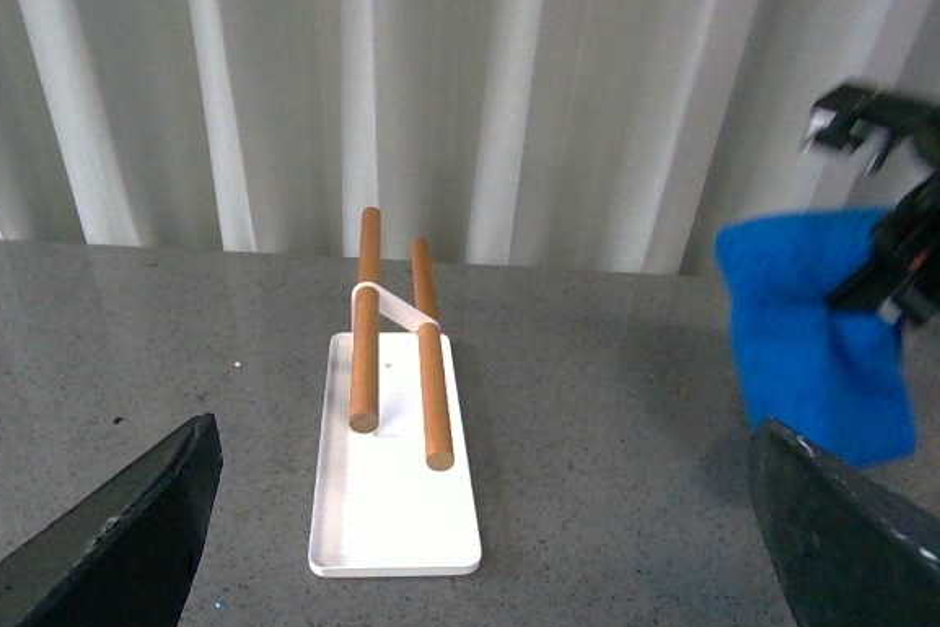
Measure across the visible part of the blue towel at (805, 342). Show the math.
Actual size ≈ 9.7 cm
Edges: (735, 354), (902, 328)
Apparent size = √((902 - 735)² + (354 - 328)²) = 169 px
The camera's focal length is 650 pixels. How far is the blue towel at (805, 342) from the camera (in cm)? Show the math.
Depth = focal length · actual size / apparent size = 650 · 9.7 / 169 = 37.3 cm
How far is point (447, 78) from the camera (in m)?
0.644
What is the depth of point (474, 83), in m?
0.644
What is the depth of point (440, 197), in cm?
72.0
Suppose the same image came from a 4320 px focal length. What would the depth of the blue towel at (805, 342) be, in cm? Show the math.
Depth = focal length · actual size / apparent size = 4320 · 9.7 / 169 = 248.0 cm
